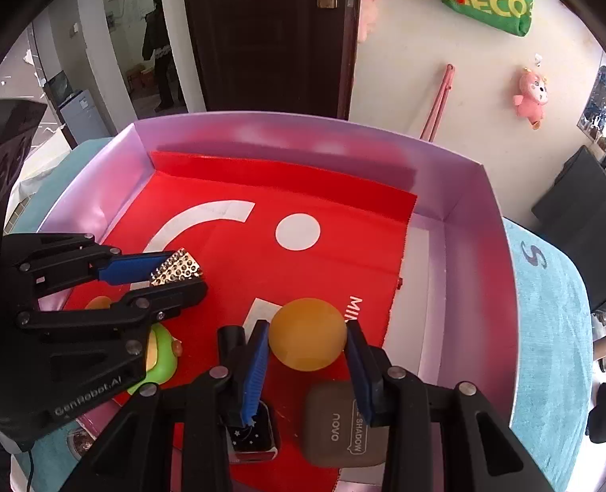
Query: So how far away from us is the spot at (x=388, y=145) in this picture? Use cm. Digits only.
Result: 14.7
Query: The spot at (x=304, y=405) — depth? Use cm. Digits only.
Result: 10.1
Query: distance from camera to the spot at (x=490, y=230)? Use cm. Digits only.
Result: 10.9
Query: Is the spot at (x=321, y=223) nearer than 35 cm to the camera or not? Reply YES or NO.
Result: YES.
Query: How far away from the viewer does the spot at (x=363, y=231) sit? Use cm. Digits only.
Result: 17.0
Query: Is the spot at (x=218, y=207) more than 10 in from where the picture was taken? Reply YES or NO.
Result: NO.
